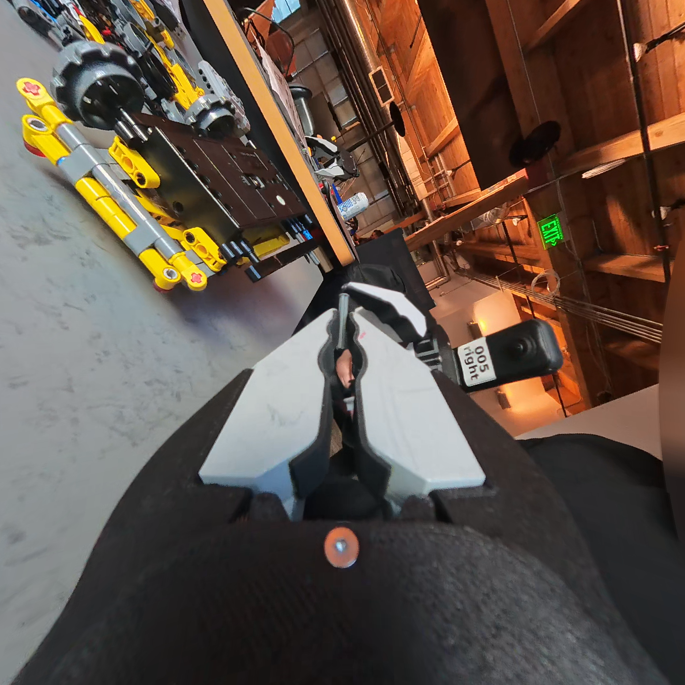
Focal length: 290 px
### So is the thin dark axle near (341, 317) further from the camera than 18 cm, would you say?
no

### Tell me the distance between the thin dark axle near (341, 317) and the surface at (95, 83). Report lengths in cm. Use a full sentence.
As the crow flies, the thin dark axle near (341, 317) to the surface at (95, 83) is 15.2 cm.

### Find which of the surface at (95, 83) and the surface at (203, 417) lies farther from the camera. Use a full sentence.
Of the surface at (95, 83) and the surface at (203, 417), the camera is farther from the surface at (95, 83).

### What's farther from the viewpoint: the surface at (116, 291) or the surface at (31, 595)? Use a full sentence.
Between the surface at (31, 595) and the surface at (116, 291), the one that lies farther from the camera is the surface at (116, 291).

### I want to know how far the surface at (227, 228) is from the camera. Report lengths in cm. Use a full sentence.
The camera depth at the surface at (227, 228) is 15.0 cm.

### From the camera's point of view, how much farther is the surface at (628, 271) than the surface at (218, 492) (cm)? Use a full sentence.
The difference in camera distance, the surface at (628, 271) minus the surface at (218, 492), is 302.2 cm.

